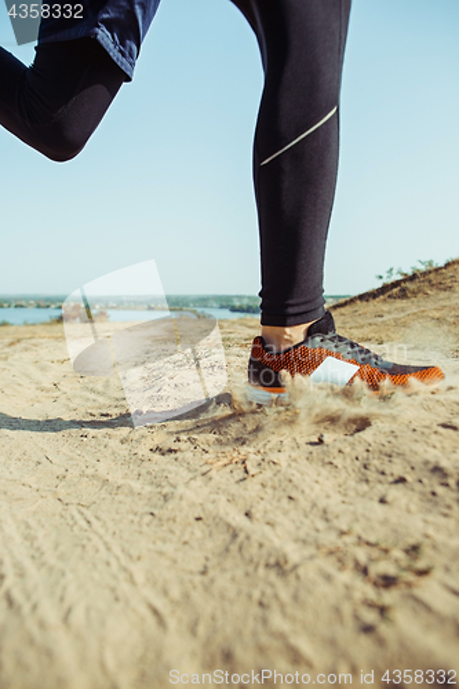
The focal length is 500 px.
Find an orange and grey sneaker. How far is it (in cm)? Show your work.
Location: (325, 364)
Endpoints: (248, 364), (439, 368)
Size in the image = √((439 − 248)² + (368 − 364)²) = 191 px
True size ≈ 28.3 cm
Distance from the camera = focal length × true size / size in the image = 500 × 28.3 / 191 = 74.1 cm
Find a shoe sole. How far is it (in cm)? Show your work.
Location: (284, 397)
Endpoints: (247, 397), (443, 381)
Size in the image = √((443 − 247)² + (397 − 381)²) = 197 px
True size ≈ 29.7 cm
Distance from the camera = focal length × true size / size in the image = 500 × 29.7 / 197 = 75.4 cm
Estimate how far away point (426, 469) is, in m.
0.525
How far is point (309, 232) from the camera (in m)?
0.688
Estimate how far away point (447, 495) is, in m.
0.486
